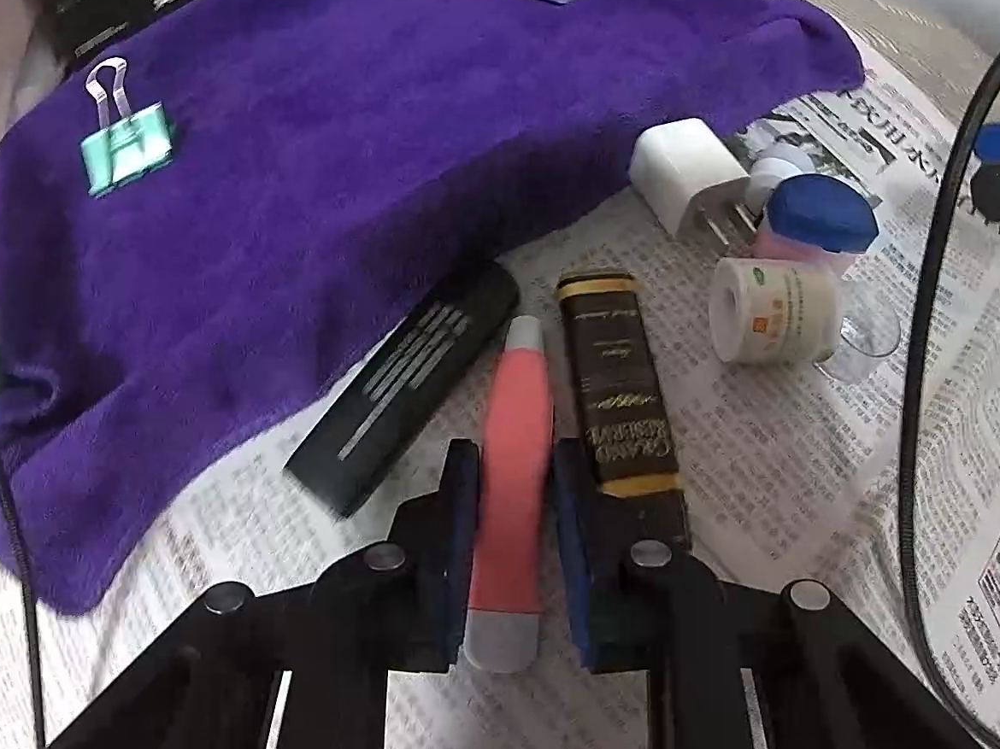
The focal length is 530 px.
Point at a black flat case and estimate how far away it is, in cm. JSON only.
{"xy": [405, 386], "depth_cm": 12.7}
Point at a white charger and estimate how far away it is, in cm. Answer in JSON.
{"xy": [687, 178], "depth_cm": 14.5}
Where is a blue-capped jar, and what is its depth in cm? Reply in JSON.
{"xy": [820, 219], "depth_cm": 12.6}
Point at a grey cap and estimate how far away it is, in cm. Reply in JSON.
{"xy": [502, 642], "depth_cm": 10.1}
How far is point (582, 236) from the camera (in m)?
0.16
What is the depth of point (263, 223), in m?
0.16
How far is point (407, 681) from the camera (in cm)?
10.0
